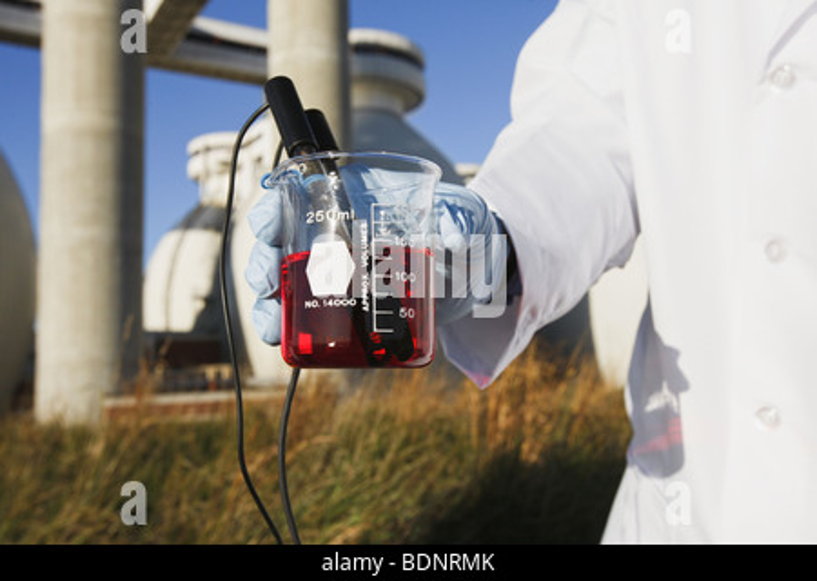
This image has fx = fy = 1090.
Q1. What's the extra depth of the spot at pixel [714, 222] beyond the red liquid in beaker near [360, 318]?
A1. 20 centimeters

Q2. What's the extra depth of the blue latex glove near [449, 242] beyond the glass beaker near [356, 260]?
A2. 9 centimeters

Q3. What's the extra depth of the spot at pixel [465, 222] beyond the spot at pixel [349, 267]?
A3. 11 centimeters

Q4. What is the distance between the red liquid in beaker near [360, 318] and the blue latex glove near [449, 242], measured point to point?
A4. 11 centimeters

